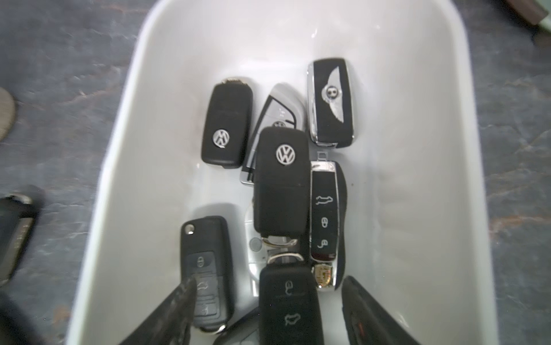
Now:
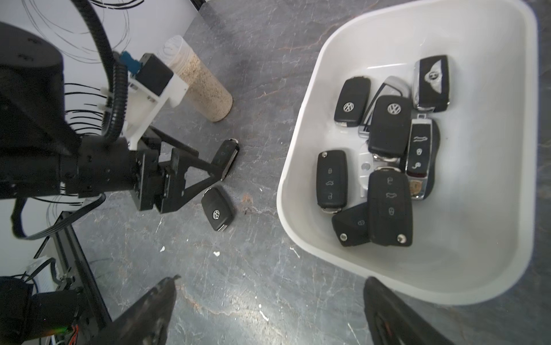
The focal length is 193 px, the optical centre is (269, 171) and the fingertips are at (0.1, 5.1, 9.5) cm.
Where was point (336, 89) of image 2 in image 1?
[201, 100]
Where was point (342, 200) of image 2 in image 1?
[226, 311]
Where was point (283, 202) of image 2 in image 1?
out of view
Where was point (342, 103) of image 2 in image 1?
[211, 130]
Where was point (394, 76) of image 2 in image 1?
[283, 85]
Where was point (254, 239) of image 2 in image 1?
out of view
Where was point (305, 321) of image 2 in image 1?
out of view
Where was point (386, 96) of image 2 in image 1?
[273, 130]
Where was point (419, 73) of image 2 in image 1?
[315, 84]
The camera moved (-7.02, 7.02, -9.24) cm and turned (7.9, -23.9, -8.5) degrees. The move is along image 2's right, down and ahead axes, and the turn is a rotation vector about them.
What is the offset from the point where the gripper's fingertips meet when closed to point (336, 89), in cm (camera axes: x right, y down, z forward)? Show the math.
Same point in image 1: (201, 100)
Lens distortion: small
Without the rotation = (201, 100) rotated by (-7.9, 23.9, 8.5) degrees = (293, 129)
Shift in x = 293 - 336 = -43 px
Pixels from centre = 293 - 269 = 24 px
Depth = (focal length * move right - pixels from centre * move ahead) / shift = (193 * (-7.02) - 24 * (-9.24)) / (-43) = (-1354.86 - (-221.76)) / (-43) = -1133.1 / (-43) = 26.4 cm
Right of the camera ~ 9.2 cm
Down from the camera ~ -10.4 cm
Offset = (right, down, depth) - fingertips = (9.2, -10.4, 26.4) - (0.1, 5.1, 9.5) = (9.1, -15.5, 16.9) cm
Between the fingers? no
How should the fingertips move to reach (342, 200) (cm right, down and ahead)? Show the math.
Same point in image 1: (226, 311)
Lens distortion: small
Without the rotation = (226, 311) rotated by (-7.9, 23.9, 8.5) degrees = (283, 349)
Shift in y = 349 - 200 = 149 px
Pixels from centre = 349 - 171 = 178 px
Depth = (focal length * move down - pixels from centre * move ahead) / shift = (193 * 7.02 - 178 * (-9.24)) / 149 = (1354.86 - (-1644.72)) / 149 = 2999.58 / 149 = 20.1 cm
Right of the camera ~ 7.6 cm
Down from the camera ~ 2.8 cm
Offset = (right, down, depth) - fingertips = (7.6, 2.8, 20.1) - (0.1, 5.1, 9.5) = (7.5, -2.3, 10.6) cm
Between the fingers? no
